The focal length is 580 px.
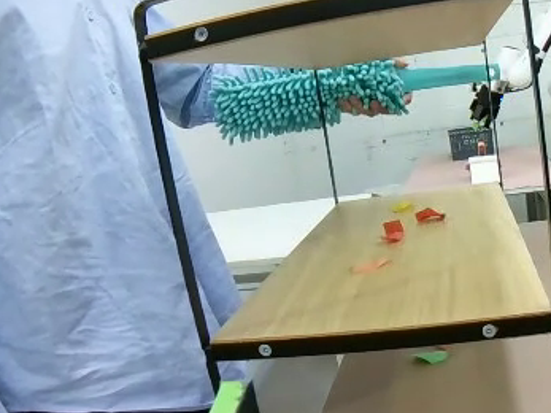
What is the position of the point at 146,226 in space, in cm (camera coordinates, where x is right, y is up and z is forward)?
(-12.6, -1.9, 55.2)

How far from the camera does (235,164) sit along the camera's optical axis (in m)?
2.806

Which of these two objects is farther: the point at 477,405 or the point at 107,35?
the point at 107,35

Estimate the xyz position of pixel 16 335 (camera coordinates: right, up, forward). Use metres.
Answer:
(-0.228, -0.110, 0.460)

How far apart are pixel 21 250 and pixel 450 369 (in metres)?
0.428

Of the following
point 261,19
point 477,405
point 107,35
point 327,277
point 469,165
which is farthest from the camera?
point 469,165

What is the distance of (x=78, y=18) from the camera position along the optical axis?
523mm

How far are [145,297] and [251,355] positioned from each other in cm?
22.1

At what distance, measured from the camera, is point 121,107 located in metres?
0.555

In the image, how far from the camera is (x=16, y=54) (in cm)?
44.8

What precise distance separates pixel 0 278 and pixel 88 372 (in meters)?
0.114

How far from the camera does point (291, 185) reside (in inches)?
139.24

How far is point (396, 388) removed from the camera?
0.547 meters

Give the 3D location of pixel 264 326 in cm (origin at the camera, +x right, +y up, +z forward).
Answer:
(-0.8, -7.5, 35.8)

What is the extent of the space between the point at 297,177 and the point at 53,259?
10.481 feet

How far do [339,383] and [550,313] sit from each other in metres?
0.337

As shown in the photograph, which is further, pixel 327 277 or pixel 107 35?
pixel 107 35

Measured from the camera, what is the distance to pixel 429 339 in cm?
30.6

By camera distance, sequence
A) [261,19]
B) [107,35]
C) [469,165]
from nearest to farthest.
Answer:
[261,19], [107,35], [469,165]

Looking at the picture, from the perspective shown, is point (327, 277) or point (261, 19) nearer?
point (261, 19)

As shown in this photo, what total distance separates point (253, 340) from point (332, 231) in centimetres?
24.5

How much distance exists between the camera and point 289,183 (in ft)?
11.625

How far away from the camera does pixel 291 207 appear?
162.8 centimetres
